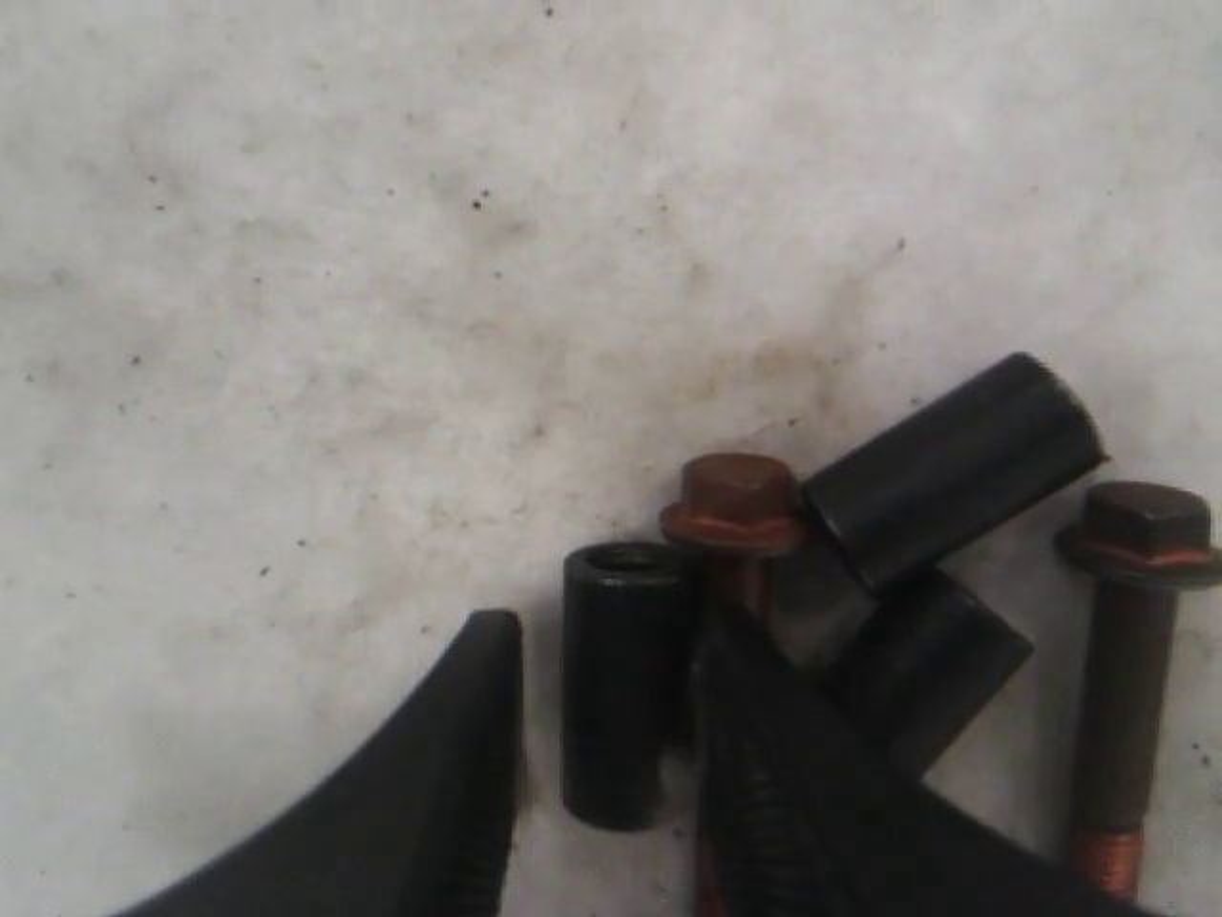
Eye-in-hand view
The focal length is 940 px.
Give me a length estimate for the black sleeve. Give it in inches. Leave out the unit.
1.4
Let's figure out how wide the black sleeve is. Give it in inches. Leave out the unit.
0.6
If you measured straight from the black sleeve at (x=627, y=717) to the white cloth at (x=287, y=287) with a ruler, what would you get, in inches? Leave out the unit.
2.8
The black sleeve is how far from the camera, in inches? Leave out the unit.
4.7
